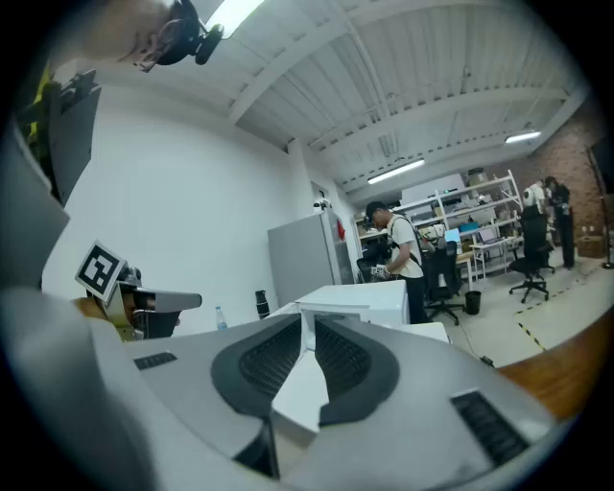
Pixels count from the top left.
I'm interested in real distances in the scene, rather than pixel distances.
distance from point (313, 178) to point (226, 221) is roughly 1.28 metres
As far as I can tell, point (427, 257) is 1.44 metres from the camera.
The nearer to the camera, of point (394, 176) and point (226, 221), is point (226, 221).
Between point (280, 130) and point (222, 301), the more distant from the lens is point (280, 130).
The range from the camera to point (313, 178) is 1.85 metres.
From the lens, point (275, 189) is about 1.56 metres away.
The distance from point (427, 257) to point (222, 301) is 2.10 metres.
